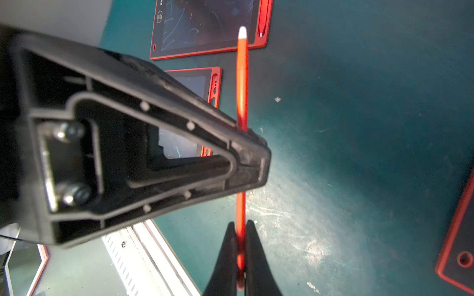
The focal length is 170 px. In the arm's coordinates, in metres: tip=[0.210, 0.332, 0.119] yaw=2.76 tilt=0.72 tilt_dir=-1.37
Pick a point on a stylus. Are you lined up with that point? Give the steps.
Stylus: at (242, 43)
Spot straight below the gripper: (279, 196)
Gap right in the picture ~ 0.013 m (measured in the arm's xy plane; from this camera angle, the point appears left of the landing spot)
Gap up in the picture ~ 0.091 m
Picture right, in the arm's axes = (cos(yaw), sin(yaw)) = (cos(2.76), sin(2.76)) = (-0.928, 0.372)
Picture up, in the arm's axes = (-sin(yaw), cos(yaw)) = (-0.372, -0.928)
Move = gap right * picture right + gap up * picture up = 0.013 * (-0.928, 0.372) + 0.091 * (-0.372, -0.928) = (-0.046, -0.080) m
Target = tip + move = (0.210, 0.332) + (-0.046, -0.080) = (0.164, 0.252) m
Length of the move = sqrt((-0.046)**2 + (-0.080)**2) = 0.092 m
Lined up (within 0.02 m)? 0.092 >= 0.02, so no
